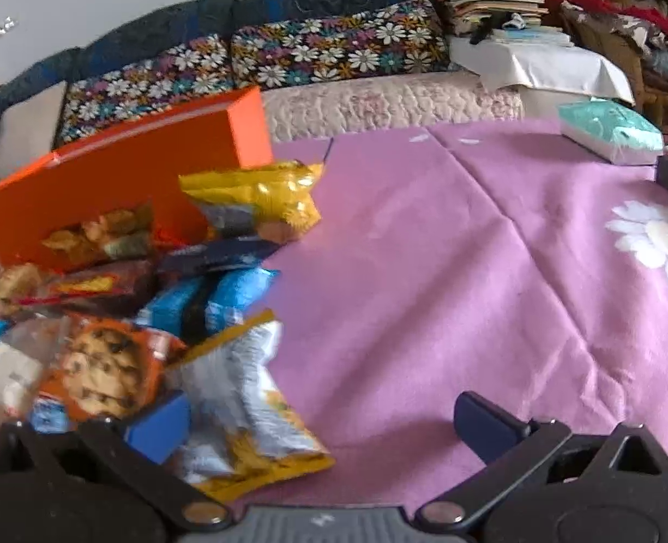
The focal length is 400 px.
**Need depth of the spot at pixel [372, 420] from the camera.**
The camera is 157 millimetres from the spot at pixel [372, 420].

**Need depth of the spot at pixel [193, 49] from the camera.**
The camera is 1311 millimetres from the spot at pixel [193, 49].

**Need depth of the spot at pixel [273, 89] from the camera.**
The camera is 1257 millimetres from the spot at pixel [273, 89].

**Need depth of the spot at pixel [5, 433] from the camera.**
The camera is 64 millimetres from the spot at pixel [5, 433].

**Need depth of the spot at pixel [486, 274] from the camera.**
The camera is 232 millimetres from the spot at pixel [486, 274].

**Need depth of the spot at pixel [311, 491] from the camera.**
The camera is 132 millimetres from the spot at pixel [311, 491].

